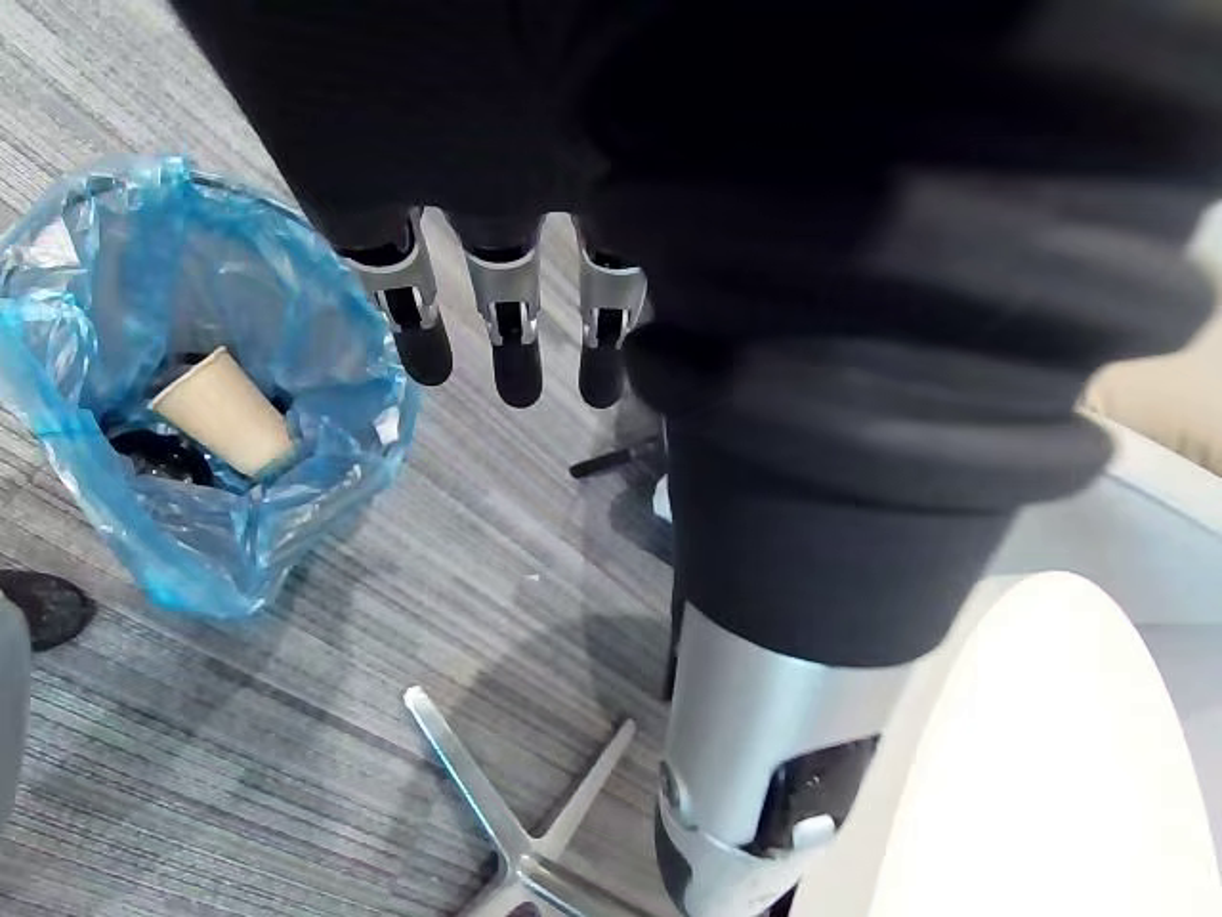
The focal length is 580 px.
Input: Which vertical edge of the picture, right or left, is nearest to the cardboard tube?
Output: left
Input: If you stood behind the camera looking the way it points, which hand would be on the side of the cardboard tube: right or left?
Output: left
